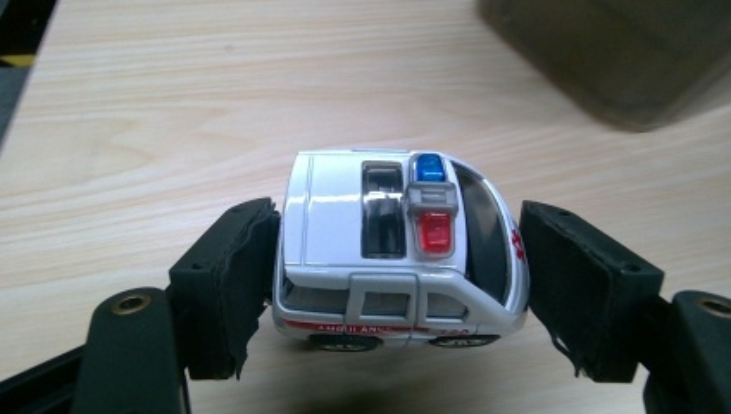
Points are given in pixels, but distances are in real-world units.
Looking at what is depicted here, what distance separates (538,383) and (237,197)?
0.400 ft

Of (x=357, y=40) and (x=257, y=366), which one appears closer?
(x=257, y=366)

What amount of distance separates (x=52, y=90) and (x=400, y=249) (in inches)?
7.40

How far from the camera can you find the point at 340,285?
0.226ft

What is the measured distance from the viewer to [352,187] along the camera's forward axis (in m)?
0.08

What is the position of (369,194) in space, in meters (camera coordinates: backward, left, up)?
(-0.078, -0.001, 0.003)

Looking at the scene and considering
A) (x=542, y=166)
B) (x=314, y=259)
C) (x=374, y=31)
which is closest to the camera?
(x=314, y=259)

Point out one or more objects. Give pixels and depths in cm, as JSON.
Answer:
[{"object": "toy ambulance", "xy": [400, 250], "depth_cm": 7.1}]

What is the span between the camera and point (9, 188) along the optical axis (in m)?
0.14

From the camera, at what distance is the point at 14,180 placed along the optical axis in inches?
5.63

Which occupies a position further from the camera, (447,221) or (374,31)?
(374,31)

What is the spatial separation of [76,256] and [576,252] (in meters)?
0.15

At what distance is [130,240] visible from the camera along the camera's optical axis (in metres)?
0.13

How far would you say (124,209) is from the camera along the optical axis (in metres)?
0.14

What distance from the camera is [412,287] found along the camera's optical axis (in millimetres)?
69

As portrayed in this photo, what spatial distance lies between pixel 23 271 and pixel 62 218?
0.069ft

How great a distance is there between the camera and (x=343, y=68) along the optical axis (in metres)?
0.18

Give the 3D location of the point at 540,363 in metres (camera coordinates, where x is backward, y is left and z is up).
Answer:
(-0.118, -0.056, -0.050)
